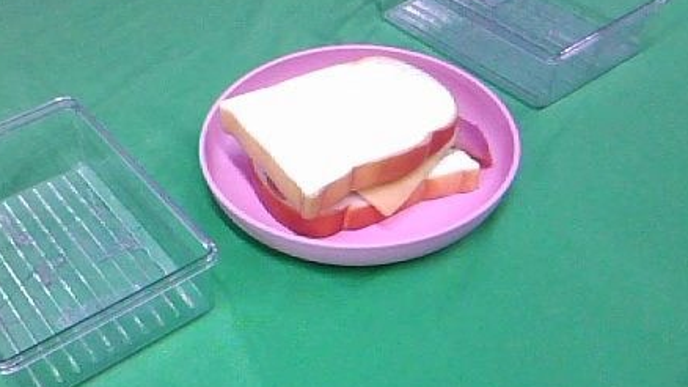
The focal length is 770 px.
estimated depth of the plate at x=431, y=225 ... 19.6 in.
the bread at x=343, y=128 physical width ... 5.3 in.
the plate at x=431, y=225 to the bread at x=343, y=128 dist ... 3.3 in.
